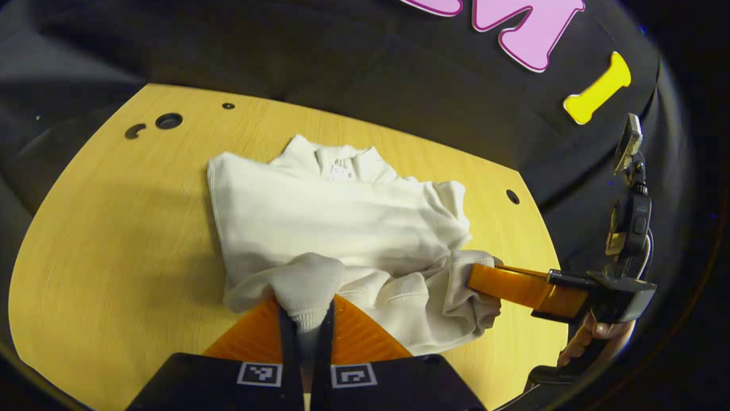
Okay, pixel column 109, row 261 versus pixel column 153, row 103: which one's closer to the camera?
Pixel column 109, row 261.
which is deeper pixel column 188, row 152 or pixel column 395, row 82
Pixel column 395, row 82.
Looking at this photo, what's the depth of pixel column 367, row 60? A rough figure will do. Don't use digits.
Thirty-six centimetres.
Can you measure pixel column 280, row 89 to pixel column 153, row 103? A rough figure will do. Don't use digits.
Twenty-seven centimetres.
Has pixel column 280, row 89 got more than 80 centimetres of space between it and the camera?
No.
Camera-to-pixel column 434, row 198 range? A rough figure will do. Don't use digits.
Forty-three centimetres.
